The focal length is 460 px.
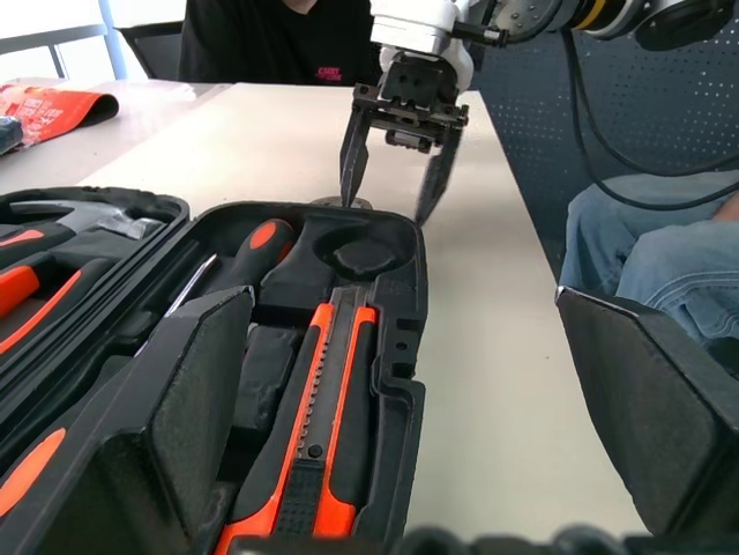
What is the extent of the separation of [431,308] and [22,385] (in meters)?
0.185

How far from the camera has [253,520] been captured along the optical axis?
0.136 metres

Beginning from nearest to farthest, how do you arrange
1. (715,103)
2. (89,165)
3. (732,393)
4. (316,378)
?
(732,393)
(316,378)
(89,165)
(715,103)

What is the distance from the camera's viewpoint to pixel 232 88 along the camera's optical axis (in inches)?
28.63

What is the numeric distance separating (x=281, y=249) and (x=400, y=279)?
7.1 centimetres

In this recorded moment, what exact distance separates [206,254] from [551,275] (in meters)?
0.207

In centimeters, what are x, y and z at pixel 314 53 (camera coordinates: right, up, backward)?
(-10.2, 42.6, -86.1)

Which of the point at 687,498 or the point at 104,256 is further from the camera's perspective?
the point at 104,256

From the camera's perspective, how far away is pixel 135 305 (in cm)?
20.9

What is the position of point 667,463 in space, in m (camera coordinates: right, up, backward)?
(0.044, -0.027, -0.066)

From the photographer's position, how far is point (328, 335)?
0.200m

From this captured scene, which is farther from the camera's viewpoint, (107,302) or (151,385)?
(107,302)

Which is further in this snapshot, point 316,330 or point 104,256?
point 104,256

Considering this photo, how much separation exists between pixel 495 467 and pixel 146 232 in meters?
0.225

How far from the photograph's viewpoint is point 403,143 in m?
0.314

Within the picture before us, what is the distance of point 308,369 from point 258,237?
0.101 m

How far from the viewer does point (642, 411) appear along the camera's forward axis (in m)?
0.071

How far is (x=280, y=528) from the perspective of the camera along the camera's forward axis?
0.133 meters

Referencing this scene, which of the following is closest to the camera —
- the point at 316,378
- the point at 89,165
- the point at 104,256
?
the point at 316,378

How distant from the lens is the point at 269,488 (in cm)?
14.4

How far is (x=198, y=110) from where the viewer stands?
610mm

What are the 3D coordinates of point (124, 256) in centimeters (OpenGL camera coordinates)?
(-13.4, 1.3, -24.9)

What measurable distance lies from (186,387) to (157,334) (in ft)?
0.038
